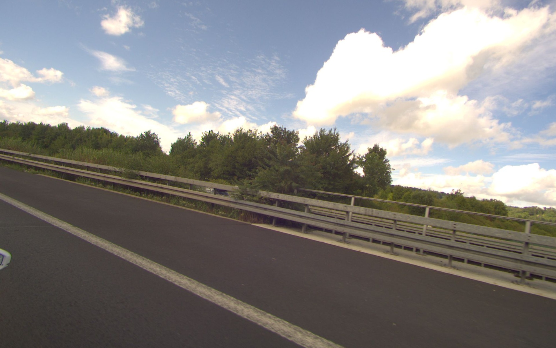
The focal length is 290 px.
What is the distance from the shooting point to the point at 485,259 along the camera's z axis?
6.11 m

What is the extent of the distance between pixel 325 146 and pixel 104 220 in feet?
83.2

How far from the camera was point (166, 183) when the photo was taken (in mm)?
12623

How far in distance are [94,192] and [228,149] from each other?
90.6ft

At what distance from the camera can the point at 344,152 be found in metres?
29.4

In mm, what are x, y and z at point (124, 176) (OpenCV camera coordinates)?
(-7054, -216, 12985)

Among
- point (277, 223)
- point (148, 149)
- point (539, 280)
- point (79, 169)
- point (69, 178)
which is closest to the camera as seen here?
point (539, 280)

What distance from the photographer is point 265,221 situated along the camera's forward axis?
32.7ft

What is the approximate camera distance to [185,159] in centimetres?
4337

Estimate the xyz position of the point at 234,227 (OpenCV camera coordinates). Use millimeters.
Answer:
(-1325, 1293, 8367)

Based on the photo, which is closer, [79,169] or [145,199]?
[145,199]

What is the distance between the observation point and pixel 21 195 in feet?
29.1

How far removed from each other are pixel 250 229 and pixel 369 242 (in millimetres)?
3718

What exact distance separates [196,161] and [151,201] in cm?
3042

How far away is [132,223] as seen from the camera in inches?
278

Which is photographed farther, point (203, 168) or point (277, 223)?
point (203, 168)

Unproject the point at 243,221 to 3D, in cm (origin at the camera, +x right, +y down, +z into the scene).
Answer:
(-118, 128, 955)

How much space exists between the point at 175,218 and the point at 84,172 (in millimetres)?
9764

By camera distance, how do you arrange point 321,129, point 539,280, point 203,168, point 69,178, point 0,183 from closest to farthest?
1. point 539,280
2. point 0,183
3. point 69,178
4. point 321,129
5. point 203,168

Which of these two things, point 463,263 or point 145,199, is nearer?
point 463,263

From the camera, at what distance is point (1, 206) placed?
7.01m

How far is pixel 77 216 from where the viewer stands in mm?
6968

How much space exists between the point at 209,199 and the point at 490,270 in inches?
346
